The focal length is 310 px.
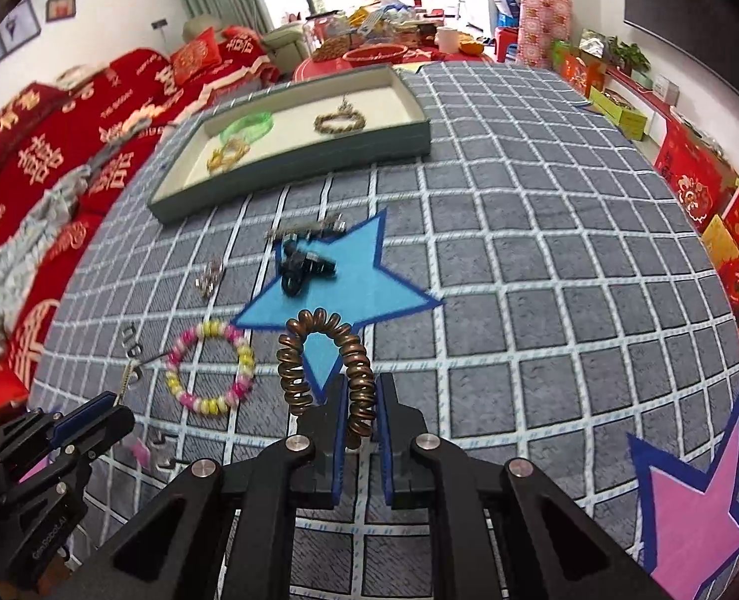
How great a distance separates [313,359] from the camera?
168 millimetres

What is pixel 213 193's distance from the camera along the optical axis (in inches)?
9.89

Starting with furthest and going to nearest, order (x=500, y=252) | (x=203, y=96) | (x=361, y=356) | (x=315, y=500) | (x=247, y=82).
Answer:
(x=247, y=82) → (x=203, y=96) → (x=500, y=252) → (x=361, y=356) → (x=315, y=500)

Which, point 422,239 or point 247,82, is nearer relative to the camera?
point 422,239

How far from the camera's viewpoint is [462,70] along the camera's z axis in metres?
0.370

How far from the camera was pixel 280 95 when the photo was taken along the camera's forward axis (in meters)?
0.347

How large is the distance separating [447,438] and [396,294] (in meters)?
0.086

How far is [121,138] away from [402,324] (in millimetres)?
1510

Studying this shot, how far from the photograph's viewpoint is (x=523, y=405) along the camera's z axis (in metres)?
0.134

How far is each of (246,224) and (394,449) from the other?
0.742ft

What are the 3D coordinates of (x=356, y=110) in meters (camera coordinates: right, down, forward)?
(-0.013, -0.214, 0.298)

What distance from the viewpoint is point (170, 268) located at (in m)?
0.233

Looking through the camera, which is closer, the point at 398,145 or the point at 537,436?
the point at 537,436

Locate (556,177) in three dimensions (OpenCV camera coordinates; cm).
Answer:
(16.1, -10.5, 21.2)

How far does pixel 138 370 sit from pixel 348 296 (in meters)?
0.174

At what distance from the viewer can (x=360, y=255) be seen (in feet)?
0.655

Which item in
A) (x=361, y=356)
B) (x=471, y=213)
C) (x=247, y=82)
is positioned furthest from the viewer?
(x=247, y=82)

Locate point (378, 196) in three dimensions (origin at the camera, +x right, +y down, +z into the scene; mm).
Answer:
(7, -79, 226)

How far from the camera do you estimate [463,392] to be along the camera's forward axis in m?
0.144

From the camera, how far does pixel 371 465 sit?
0.433 feet

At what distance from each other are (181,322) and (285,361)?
130mm

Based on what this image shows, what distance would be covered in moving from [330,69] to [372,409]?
1086mm
